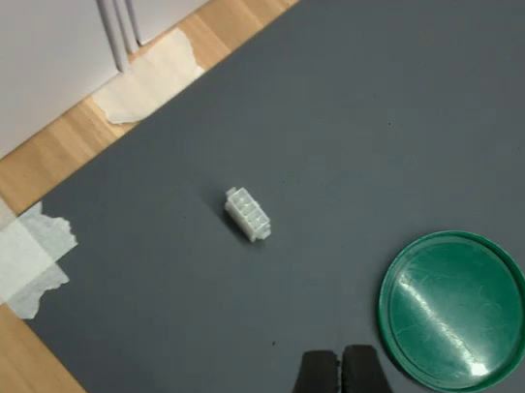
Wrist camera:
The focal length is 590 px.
Prompt: What's the distance to the white terminal @ (249,214) from the camera position?
Response: 0.303 m

Prompt: Please, the length of the white terminal @ (249,214)?
Response: 0.032 m

Prompt: What distance separates the green lid @ (455,308) from the camera?
Response: 0.319 m

